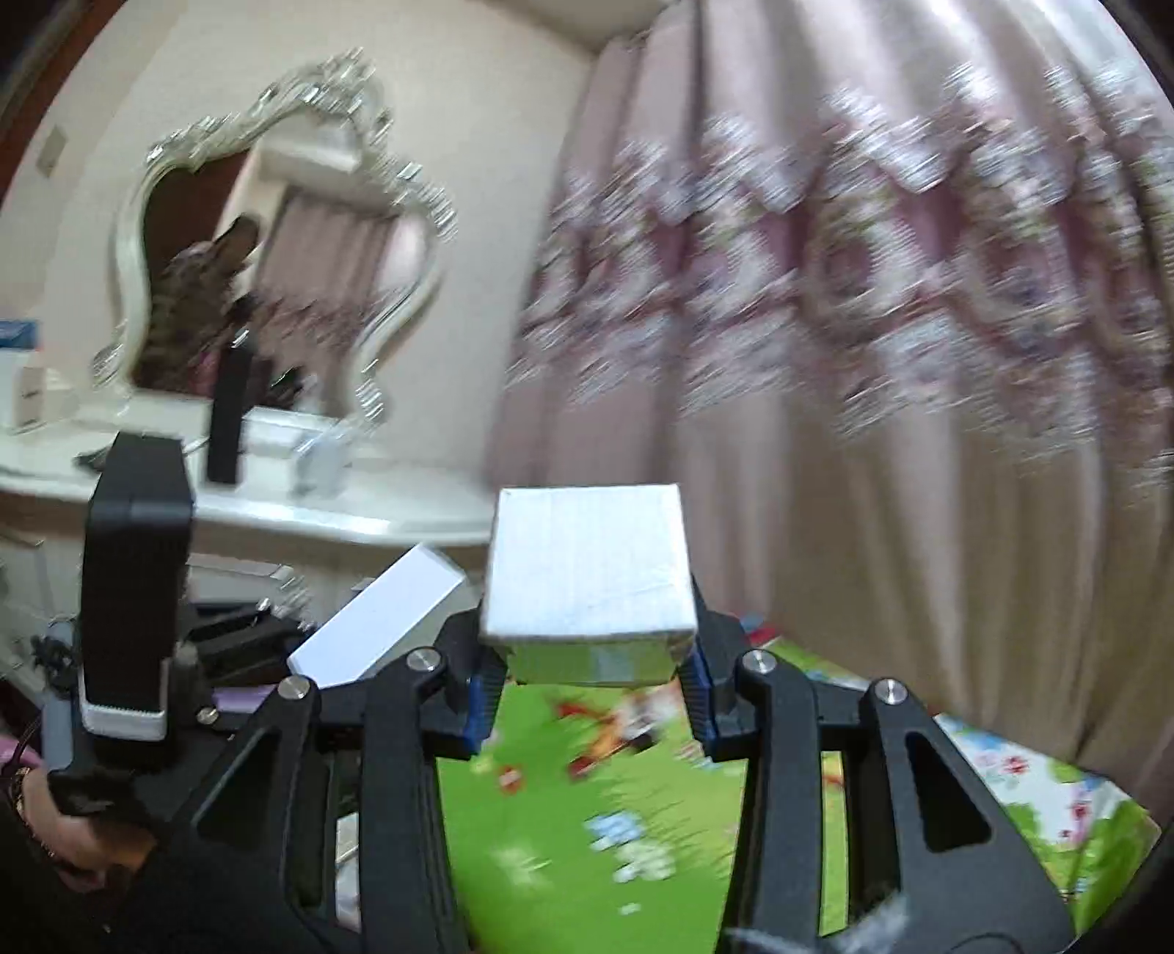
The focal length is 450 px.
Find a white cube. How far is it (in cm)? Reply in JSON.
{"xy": [588, 584], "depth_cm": 8.3}
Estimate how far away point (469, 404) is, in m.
1.086
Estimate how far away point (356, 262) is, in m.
3.004
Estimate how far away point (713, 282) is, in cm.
72.3
